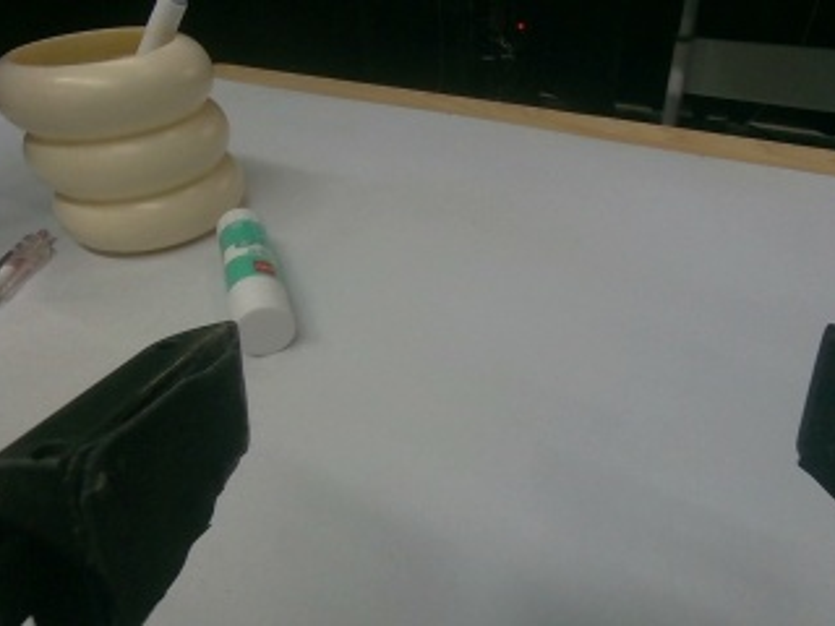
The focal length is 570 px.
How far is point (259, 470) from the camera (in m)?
0.200
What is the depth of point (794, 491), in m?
0.185
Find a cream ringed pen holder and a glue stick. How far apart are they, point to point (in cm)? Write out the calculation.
Cream ringed pen holder: pixel (121, 118), depth ≈ 26.6 cm
Glue stick: pixel (259, 301), depth ≈ 23.7 cm
Offset across the image ≈ 11.6 cm
Depth offset = 26.6 - 23.7 = 2.9 cm
Total distance = sqrt(offset across the image^2 + depth offset^2) = sqrt(11.6^2 + 2.9^2) = 12.0 cm
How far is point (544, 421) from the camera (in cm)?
21.2
